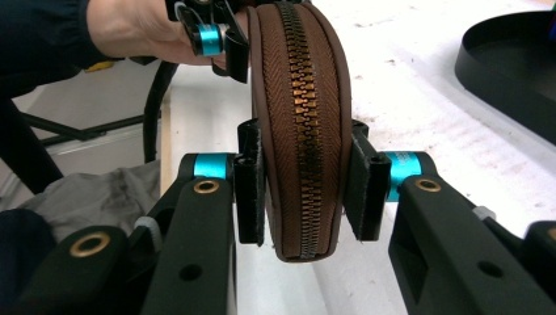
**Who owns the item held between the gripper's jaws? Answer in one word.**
Unknown

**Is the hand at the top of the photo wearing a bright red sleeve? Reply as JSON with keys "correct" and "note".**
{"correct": false, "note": "The sleeve is dark, not bright red."}

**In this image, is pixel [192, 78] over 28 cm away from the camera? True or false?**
True

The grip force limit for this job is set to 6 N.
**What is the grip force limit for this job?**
6 N

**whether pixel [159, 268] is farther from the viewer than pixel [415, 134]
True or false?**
False

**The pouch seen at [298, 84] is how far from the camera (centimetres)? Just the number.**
9

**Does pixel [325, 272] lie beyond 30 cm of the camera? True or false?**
False

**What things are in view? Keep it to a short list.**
Zippered case, gripper, hand, white table, black round tray, grey cloth

